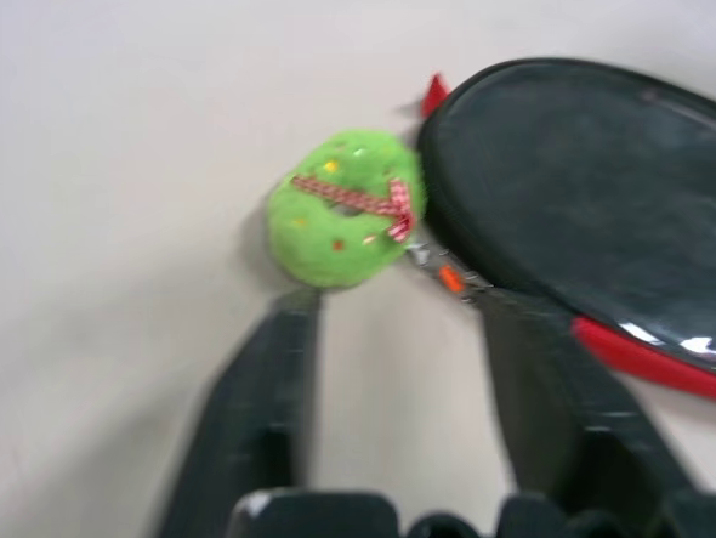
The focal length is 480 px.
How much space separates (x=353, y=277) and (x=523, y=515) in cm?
11.4

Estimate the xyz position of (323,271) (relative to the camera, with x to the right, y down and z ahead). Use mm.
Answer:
(-12, 1, 166)

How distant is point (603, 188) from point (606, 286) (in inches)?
2.14

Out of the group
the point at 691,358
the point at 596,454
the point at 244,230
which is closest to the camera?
the point at 596,454

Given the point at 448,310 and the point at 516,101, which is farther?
the point at 516,101

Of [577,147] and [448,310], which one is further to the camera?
[577,147]

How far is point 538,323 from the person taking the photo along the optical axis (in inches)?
3.37

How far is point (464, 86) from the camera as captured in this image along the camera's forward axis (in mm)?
233

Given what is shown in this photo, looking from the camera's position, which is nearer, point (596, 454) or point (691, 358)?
point (596, 454)

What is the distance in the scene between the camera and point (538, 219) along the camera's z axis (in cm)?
18.5

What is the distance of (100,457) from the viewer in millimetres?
137

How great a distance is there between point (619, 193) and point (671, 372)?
82 millimetres

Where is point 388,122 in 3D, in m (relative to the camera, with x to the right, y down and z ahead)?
(0.015, -0.074, 0.239)

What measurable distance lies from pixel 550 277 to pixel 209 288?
0.398 feet

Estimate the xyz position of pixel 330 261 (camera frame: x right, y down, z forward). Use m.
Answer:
(-0.009, -0.002, 0.166)

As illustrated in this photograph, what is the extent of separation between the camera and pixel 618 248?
18.2 centimetres

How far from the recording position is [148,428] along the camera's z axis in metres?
0.14

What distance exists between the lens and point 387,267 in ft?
0.60

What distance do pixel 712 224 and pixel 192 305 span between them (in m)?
0.21

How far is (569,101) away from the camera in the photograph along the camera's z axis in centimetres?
23.8

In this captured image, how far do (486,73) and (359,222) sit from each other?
126mm

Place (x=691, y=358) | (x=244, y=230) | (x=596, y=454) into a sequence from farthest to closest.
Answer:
1. (x=244, y=230)
2. (x=691, y=358)
3. (x=596, y=454)

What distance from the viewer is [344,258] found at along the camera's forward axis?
0.17 meters
